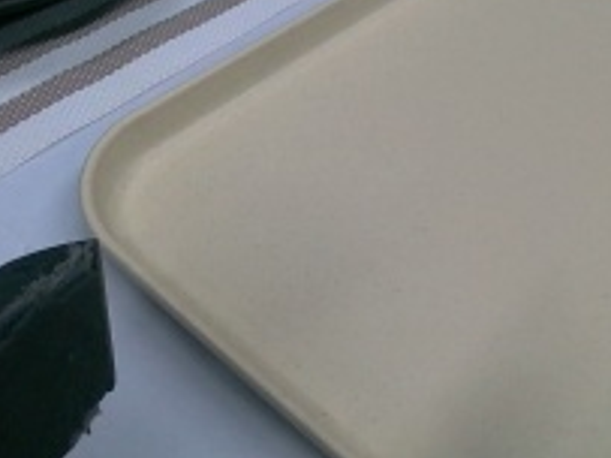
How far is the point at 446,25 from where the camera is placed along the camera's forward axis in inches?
9.82

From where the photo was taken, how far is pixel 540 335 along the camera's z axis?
0.551ft

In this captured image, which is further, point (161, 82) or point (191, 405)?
point (161, 82)

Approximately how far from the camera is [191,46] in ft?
0.78

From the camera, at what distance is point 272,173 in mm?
199

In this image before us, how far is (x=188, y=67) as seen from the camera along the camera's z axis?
0.23 meters

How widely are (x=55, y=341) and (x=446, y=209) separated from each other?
138mm

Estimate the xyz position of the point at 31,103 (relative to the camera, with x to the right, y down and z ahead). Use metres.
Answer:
(-0.086, -0.040, 0.217)

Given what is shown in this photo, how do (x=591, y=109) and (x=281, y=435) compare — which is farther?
(x=591, y=109)

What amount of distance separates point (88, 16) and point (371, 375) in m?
0.17

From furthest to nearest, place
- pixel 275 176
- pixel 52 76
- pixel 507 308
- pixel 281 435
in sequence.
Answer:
pixel 52 76 > pixel 275 176 > pixel 507 308 > pixel 281 435

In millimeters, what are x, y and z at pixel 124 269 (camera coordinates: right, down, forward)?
(-44, 10, 168)

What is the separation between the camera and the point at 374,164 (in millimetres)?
203

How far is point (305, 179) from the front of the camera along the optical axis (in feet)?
0.65

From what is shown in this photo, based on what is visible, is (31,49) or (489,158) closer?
(489,158)

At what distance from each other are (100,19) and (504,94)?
0.15 meters

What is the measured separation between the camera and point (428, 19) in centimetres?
25.0

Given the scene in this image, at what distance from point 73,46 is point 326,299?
0.441ft

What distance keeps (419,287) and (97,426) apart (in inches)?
3.38

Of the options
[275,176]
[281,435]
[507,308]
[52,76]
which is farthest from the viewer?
[52,76]

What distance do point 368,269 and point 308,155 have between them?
1.79 inches

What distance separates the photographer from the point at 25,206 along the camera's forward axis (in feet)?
0.63

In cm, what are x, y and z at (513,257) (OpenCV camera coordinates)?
(6.0, 0.8, 18.3)
